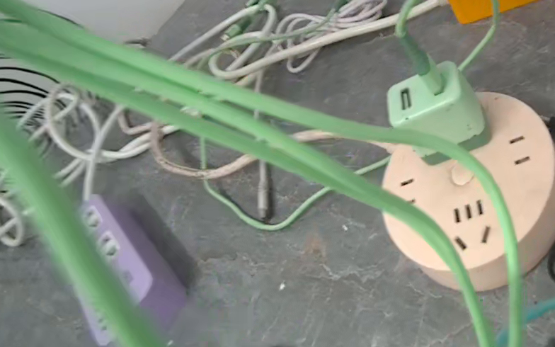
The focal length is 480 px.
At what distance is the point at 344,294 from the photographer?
11.68 inches

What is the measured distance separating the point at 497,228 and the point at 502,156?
0.122 ft

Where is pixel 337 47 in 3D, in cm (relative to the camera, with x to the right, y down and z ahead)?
(5.3, -10.6, 42.4)

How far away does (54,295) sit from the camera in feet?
1.686

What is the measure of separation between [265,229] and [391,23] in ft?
0.579

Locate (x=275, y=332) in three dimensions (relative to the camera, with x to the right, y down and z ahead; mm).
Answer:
(4, 88, 319)

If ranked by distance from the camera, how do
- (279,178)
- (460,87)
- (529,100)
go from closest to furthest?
(460,87) < (529,100) < (279,178)

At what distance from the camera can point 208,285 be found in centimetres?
38.2

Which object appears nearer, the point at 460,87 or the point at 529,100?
the point at 460,87

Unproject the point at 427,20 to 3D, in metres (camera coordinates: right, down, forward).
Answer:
(0.120, -0.116, 0.361)

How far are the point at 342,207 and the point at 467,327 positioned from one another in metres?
0.119

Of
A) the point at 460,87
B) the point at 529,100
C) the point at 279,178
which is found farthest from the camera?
the point at 279,178

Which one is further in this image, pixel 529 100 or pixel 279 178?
pixel 279 178

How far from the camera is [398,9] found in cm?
39.3

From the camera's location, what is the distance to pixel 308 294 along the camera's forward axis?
1.036 feet

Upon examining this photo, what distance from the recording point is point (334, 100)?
0.389 m

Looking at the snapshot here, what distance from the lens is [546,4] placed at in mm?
286

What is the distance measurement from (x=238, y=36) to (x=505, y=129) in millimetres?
347

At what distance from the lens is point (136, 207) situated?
1.650 ft

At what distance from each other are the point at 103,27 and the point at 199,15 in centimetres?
16.7

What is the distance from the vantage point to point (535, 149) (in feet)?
0.714

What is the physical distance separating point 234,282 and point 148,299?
5.6 centimetres
